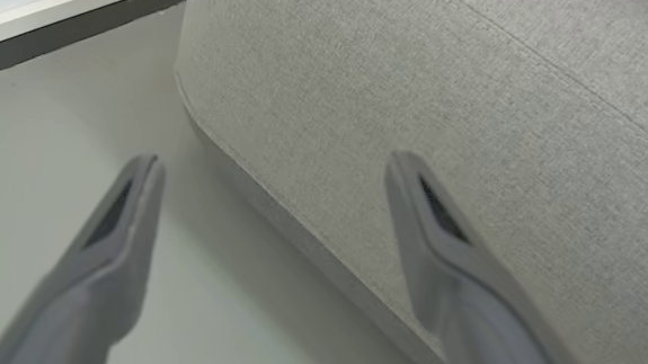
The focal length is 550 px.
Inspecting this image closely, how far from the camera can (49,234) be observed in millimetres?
489

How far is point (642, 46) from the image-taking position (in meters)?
0.317

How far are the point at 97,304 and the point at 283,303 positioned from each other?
1.538 feet

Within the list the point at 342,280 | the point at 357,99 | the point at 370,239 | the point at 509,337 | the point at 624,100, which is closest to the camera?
the point at 509,337

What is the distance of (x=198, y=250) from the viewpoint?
535 millimetres

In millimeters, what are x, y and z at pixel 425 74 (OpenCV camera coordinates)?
(60, -64, 332)

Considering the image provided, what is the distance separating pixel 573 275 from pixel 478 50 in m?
0.138

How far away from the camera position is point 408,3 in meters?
0.329

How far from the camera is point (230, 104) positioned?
0.437 m

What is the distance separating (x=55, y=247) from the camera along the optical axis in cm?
48.5

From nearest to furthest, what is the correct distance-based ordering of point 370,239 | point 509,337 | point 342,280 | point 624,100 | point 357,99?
point 509,337 → point 624,100 → point 357,99 → point 370,239 → point 342,280

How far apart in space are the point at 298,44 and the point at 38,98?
362 mm

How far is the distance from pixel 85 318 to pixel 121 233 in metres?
0.016

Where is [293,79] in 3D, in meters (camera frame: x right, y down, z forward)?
(-0.021, -0.072, 0.381)

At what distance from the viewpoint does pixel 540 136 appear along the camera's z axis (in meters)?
0.315

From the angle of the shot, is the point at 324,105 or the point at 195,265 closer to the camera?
the point at 324,105

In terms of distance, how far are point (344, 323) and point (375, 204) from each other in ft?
0.642

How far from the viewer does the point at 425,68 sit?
0.331 metres

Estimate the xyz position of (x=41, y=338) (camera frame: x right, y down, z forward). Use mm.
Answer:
(-35, 20, 66)

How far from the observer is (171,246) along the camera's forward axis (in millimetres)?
527

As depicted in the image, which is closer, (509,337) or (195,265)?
(509,337)

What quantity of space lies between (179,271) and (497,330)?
47.5cm

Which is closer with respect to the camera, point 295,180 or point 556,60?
point 556,60
